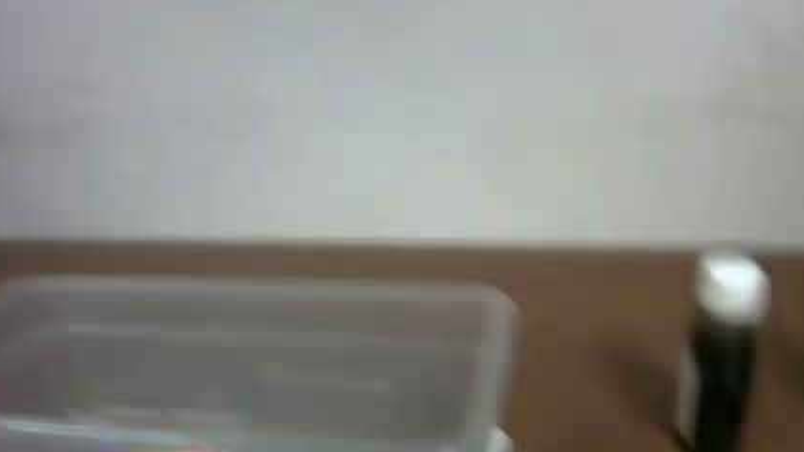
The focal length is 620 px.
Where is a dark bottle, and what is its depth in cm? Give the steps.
Location: (730, 279)
Opposite edges: (687, 350), (752, 362)
Size in pixels = sqrt((752 - 687)**2 + (362 - 350)**2) = 66 px
Real size ~ 3.3 cm
Depth = focal length * real size / size in pixels = 620 * 3.3 / 66 = 31.0 cm
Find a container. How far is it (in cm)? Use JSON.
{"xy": [302, 395], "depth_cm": 38.3}
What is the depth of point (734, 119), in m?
0.560
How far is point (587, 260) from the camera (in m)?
0.603
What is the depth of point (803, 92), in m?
0.541
